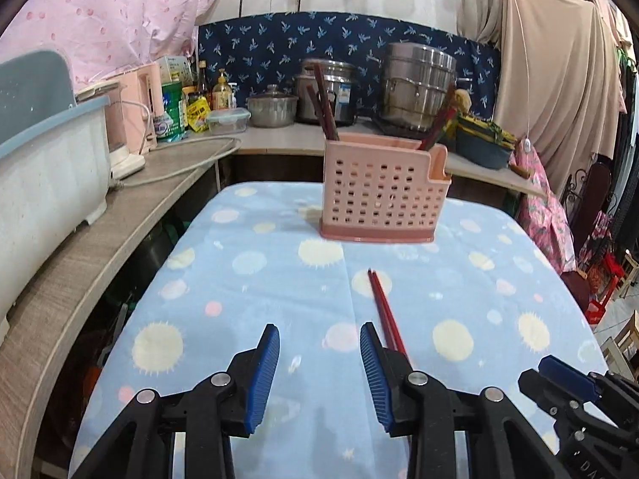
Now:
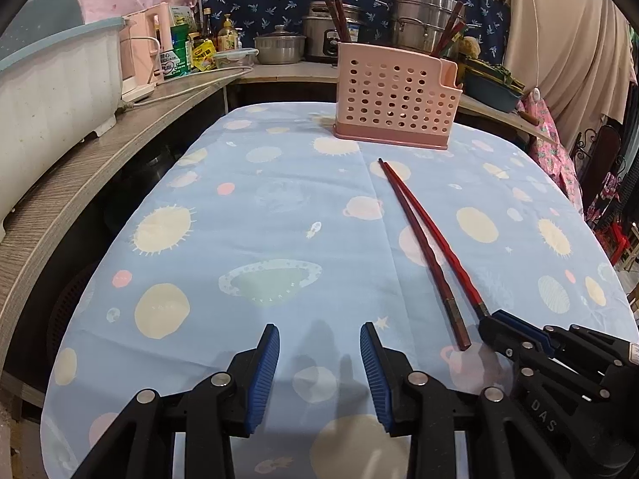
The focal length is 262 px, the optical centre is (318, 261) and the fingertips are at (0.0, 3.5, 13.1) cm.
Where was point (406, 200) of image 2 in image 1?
[386, 319]
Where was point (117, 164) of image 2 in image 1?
[110, 276]
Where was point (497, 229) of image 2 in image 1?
[473, 341]
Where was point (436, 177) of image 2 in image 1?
[418, 286]
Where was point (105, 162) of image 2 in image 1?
[98, 274]
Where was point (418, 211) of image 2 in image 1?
[395, 335]
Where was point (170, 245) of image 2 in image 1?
[166, 368]
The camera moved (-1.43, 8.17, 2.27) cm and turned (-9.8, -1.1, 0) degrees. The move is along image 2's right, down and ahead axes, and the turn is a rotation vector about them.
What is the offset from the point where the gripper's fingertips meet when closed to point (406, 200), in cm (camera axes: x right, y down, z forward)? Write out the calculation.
In image 1: (386, 319)
Lens distortion: too large to triangulate
Depth: about 25.4 cm
Right of the camera: about 9.1 cm
Down from the camera: about -6.3 cm
From the fingertips = (right, down, depth) - fingertips = (9.1, -6.3, 25.4) - (0.0, 3.5, 13.1) = (9.1, -9.8, 12.3) cm
Between the fingers? no
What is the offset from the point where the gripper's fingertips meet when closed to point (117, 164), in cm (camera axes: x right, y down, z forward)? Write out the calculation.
In image 1: (110, 276)
Lens distortion: too large to triangulate
Depth: about 20.2 cm
Right of the camera: about -21.4 cm
Down from the camera: about -10.3 cm
From the fingertips = (right, down, depth) - fingertips = (-21.4, -10.3, 20.2) - (0.0, 3.5, 13.1) = (-21.4, -13.8, 7.1) cm
Between the fingers? no
